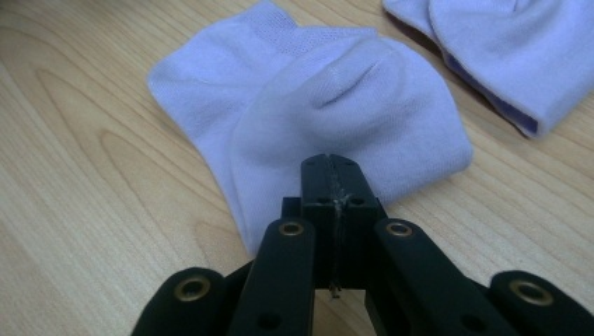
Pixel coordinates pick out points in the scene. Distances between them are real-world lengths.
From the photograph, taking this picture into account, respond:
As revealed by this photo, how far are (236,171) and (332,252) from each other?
4.1 centimetres

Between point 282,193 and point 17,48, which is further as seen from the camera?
point 17,48

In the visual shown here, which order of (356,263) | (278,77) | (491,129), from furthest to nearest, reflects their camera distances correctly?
(491,129) → (278,77) → (356,263)

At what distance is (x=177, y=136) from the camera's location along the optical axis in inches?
4.93

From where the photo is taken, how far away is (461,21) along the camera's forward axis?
124 mm

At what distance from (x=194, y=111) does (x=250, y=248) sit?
51mm

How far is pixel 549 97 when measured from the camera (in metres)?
0.11

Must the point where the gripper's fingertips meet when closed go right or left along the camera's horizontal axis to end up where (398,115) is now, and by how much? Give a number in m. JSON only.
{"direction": "right", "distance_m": 0.022}

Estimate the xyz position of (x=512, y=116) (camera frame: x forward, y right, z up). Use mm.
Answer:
(122, 88, 21)

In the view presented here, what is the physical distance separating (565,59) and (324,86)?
0.10 metres

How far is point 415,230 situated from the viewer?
0.07 m

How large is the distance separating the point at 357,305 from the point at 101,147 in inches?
4.54

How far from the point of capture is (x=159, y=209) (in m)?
0.11

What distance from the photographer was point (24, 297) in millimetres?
102

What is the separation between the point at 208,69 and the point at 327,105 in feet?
0.17

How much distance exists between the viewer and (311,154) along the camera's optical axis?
9.8 cm

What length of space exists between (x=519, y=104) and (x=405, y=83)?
2.17 inches

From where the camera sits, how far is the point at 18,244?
10.9 cm

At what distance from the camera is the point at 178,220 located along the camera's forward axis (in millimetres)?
112

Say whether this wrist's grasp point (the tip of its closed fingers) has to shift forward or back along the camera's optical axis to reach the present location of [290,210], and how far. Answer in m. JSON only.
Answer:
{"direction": "back", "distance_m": 0.029}

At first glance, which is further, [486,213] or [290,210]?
[486,213]

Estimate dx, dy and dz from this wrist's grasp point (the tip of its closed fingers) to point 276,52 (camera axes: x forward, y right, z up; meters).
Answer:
(0.006, -0.016, 0.054)

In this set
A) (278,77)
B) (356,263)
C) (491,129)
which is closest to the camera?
(356,263)

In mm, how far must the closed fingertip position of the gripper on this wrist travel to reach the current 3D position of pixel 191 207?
49

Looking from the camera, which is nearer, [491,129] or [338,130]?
[338,130]

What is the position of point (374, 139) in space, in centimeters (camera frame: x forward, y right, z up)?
(9.4, 2.4, 0.9)

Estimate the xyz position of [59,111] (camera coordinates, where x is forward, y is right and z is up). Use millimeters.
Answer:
(130, -102, 25)
